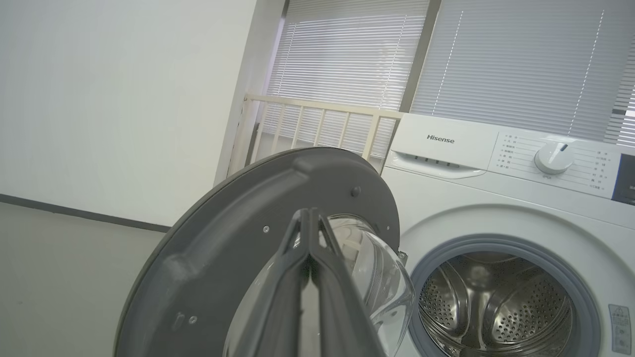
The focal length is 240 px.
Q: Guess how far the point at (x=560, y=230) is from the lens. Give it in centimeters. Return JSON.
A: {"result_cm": 41.8}
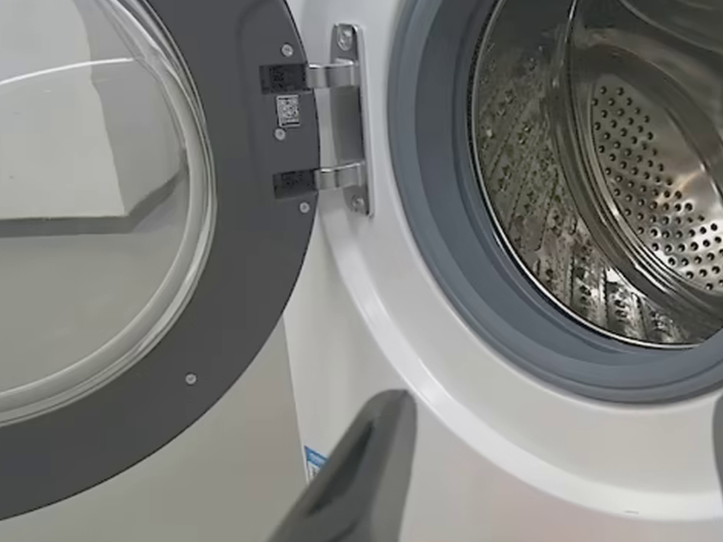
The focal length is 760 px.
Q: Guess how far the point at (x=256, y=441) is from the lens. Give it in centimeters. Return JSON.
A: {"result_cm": 107.2}
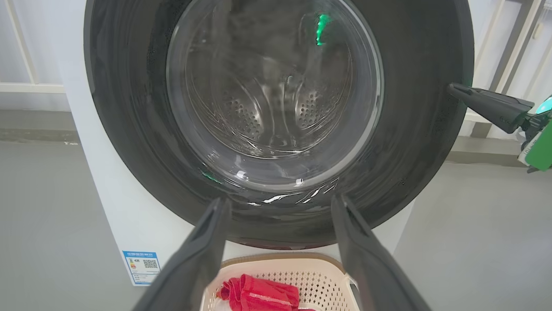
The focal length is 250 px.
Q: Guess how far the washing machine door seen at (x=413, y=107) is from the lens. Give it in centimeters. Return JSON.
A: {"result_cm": 35.3}
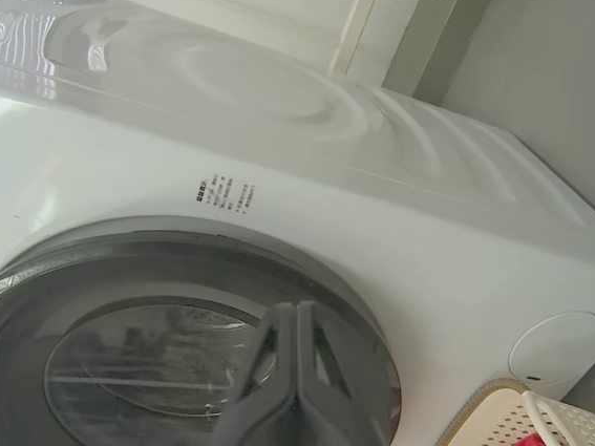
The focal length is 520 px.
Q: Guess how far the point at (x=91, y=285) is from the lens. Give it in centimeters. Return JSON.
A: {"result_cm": 43.7}
